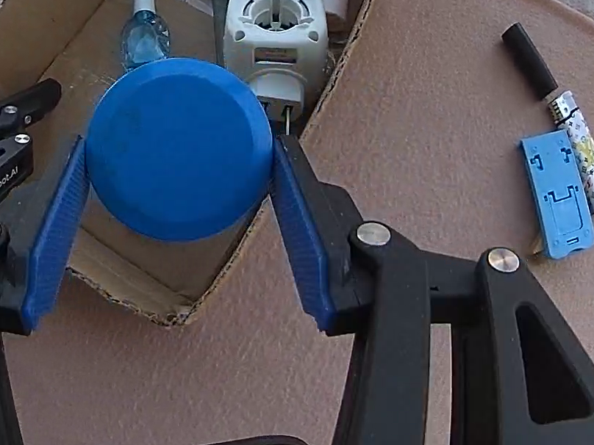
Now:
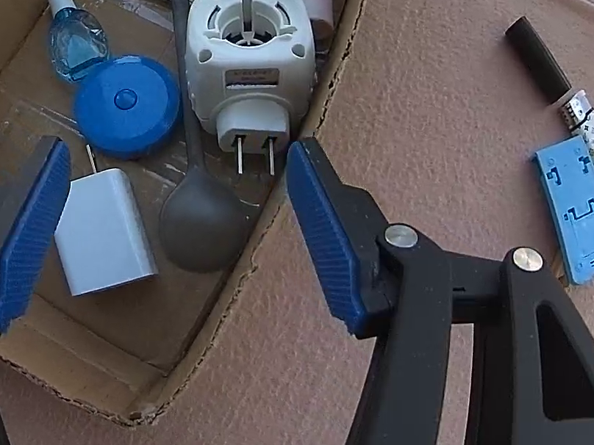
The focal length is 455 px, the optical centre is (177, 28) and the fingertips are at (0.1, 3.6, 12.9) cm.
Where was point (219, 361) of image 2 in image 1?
[238, 296]
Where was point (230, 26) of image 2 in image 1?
[261, 16]
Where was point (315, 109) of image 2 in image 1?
[327, 87]
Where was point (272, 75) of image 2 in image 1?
[291, 54]
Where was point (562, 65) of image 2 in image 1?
[551, 67]
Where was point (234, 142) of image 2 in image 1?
[259, 107]
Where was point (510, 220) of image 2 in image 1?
[495, 197]
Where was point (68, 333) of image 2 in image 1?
[115, 263]
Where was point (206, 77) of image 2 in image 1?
[239, 53]
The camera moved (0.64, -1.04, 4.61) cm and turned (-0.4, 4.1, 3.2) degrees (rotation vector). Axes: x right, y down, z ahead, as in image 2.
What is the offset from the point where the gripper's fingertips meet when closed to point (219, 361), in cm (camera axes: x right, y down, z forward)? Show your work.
Same point in image 1: (238, 296)
Lens distortion: too large to triangulate
Depth ≈ 15.6 cm
Right of the camera ≈ 1.8 cm
Down from the camera ≈ 14.3 cm
Offset = (right, down, depth) - fingertips = (1.8, 14.3, 15.6) - (0.1, 3.6, 12.9) = (1.7, 10.7, 2.7) cm
Is that point where the fingertips would close? no
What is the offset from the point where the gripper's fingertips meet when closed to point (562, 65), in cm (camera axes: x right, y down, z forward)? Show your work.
Same point in image 1: (551, 67)
Lens distortion: large, but it has little effect on this depth
With the camera's turn undone = (551, 67) rotated by (0.4, -4.1, -3.2) degrees = (501, 43)
Shift in x = 501 - 562 = -61 px
Pixels from centre = 501 - 177 = 324 px
Depth = (focal length × move right - pixels from centre × move ahead) / shift = (455 × 0.64 - 324 × 4.61) / (-61) = (291.2 - 1493.64) / (-61) = -1202.44 / (-61) = 19.7 cm
Right of the camera ≈ 22.8 cm
Down from the camera ≈ 2.2 cm
Offset = (right, down, depth) - fingertips = (22.8, 2.2, 19.7) - (0.1, 3.6, 12.9) = (22.7, -1.4, 6.8) cm
Is that point where the fingertips would close? no
